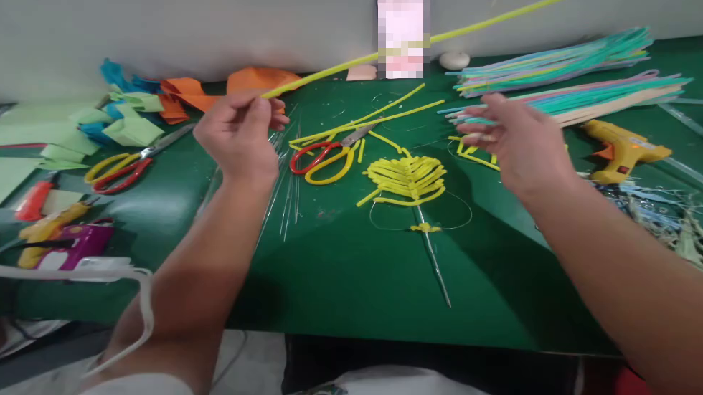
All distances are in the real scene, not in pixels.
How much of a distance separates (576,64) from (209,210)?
598 millimetres

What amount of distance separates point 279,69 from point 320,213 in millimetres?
435

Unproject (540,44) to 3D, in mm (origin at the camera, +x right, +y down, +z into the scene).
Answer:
(358, -383, 354)

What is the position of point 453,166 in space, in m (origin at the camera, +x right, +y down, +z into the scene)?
(0.155, -0.062, 0.322)

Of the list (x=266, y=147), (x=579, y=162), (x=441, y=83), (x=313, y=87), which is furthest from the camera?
(x=313, y=87)

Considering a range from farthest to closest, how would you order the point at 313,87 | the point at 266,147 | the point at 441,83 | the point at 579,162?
the point at 313,87 > the point at 441,83 > the point at 579,162 > the point at 266,147

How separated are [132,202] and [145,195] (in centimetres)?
2.4

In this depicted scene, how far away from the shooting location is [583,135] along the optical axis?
0.299 metres

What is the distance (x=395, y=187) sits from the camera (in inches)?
12.46

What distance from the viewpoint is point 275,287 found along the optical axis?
12.91 inches

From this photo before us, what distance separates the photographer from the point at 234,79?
45.5 cm

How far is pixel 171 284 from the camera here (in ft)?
0.810

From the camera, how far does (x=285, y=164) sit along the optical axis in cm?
39.7

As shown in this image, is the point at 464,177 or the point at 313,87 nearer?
the point at 464,177

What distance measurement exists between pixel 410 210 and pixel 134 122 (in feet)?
1.860

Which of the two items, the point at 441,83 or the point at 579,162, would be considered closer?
the point at 579,162

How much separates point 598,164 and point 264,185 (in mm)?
443

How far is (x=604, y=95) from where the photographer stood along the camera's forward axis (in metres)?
0.275

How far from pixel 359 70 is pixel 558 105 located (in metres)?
0.372

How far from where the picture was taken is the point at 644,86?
266mm

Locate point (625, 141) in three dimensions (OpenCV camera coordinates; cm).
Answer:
(37.4, -10.1, 26.2)

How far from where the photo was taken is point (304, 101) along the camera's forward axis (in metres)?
0.448
